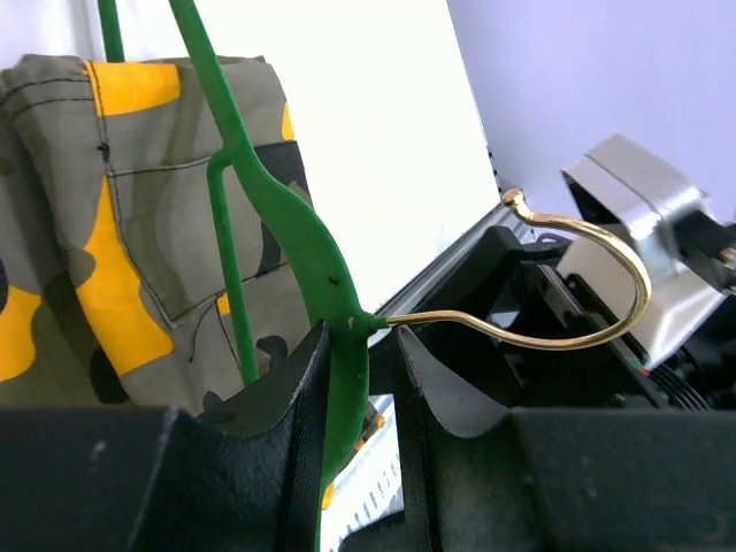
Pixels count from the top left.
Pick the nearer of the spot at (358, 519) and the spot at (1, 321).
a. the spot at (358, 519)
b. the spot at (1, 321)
b. the spot at (1, 321)
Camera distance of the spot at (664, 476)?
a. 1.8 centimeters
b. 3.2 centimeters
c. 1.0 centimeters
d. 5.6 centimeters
b. 3.2 centimeters
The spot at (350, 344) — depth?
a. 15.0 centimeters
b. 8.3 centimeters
a. 15.0 centimeters
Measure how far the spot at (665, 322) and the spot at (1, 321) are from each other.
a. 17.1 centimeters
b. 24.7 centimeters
b. 24.7 centimeters
